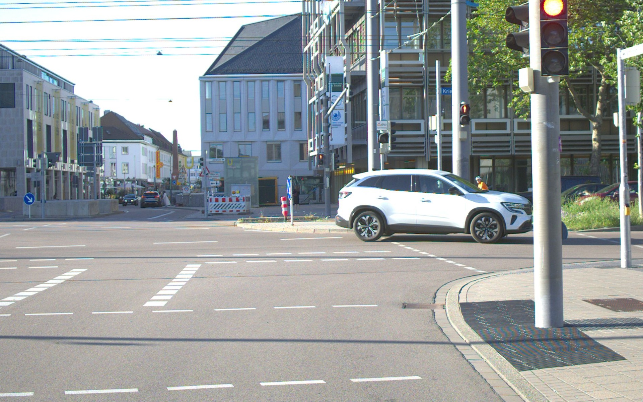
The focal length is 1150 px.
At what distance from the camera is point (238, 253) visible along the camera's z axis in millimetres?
23083

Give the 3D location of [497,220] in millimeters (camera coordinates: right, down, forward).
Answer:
(3890, 503, 25013)

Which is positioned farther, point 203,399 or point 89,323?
point 89,323

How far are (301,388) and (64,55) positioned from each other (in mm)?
29996

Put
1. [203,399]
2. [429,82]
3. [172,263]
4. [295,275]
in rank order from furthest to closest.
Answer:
[429,82]
[172,263]
[295,275]
[203,399]

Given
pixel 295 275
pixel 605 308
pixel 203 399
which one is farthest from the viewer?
pixel 295 275

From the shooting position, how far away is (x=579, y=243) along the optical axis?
83.2ft

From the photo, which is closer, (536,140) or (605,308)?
(605,308)

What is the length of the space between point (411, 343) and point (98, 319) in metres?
3.62

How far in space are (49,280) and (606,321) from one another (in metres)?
9.15

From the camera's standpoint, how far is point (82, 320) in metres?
12.4

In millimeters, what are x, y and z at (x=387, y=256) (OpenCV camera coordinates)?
(1307, 1130, 22120)

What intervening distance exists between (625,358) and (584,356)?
1.14 feet

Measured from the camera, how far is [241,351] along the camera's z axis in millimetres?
10137

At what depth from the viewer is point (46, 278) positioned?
17811 mm

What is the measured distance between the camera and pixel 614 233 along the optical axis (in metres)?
28.3

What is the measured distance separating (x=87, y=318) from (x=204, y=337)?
6.56 feet

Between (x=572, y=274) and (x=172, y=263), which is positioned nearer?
(x=572, y=274)

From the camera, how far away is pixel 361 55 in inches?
2923

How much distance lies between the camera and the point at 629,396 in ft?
25.8

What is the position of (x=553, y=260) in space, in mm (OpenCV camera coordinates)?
(4260, 1153, 20906)

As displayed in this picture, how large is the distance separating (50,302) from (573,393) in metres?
7.85

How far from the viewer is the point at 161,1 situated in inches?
1334
